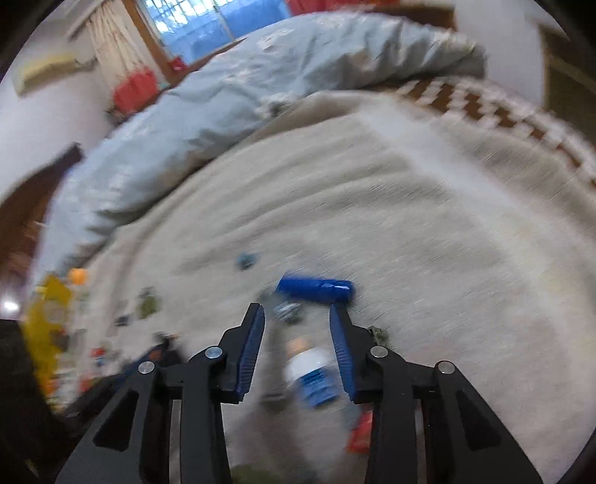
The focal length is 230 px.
Relative to the camera, pixel (482,324) sits at a depth of 0.082 m.
The depth of pixel (126,248) is 0.304 m.
Pixel (248,89) and pixel (287,54) are 0.109 m apart.
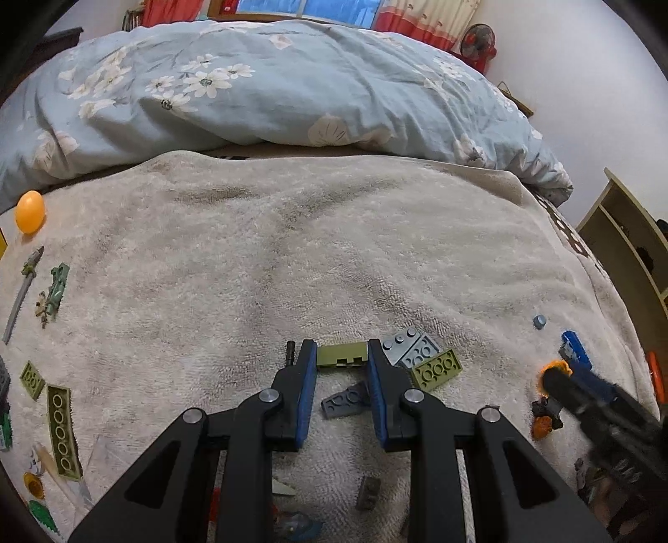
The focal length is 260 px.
Relative to the camera, pixel (449,264) sits at a depth of 0.182 m.
The depth of pixel (498,222) is 0.251 m.
Pixel (391,237) and pixel (449,264) are 0.049 m apart.
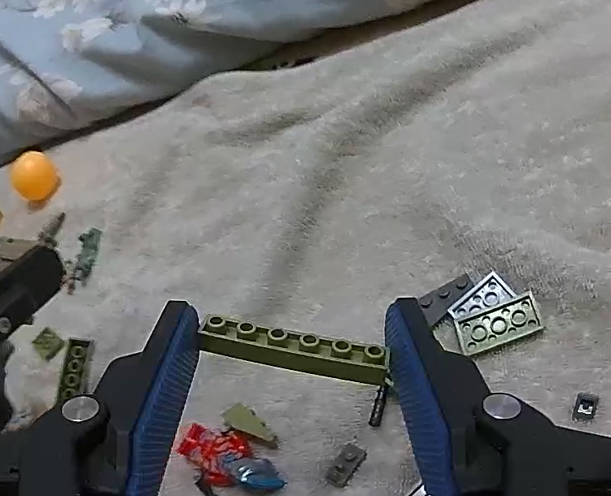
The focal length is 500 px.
Relative to the camera, pixel (202,485) sits at a depth of 0.177 m.
The depth of pixel (508,141) is 0.223 m.
Pixel (311,63) and pixel (352,22) are 0.043 m apart.
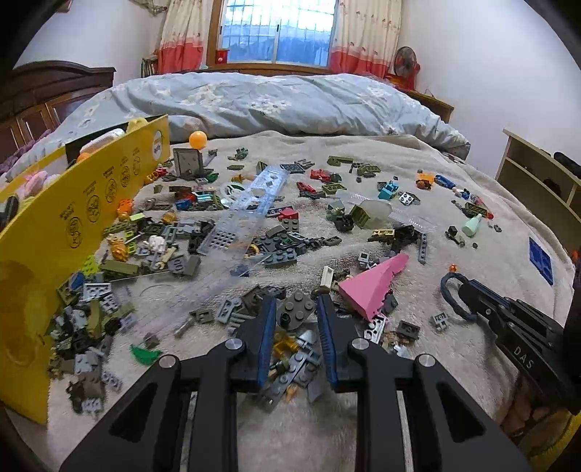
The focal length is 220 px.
Relative to the camera, pixel (200,219) sits at a depth of 0.198 m.
The depth of pixel (382,106) is 0.594 m.
Pixel (395,138) and pixel (382,106) are 0.149 m apart.
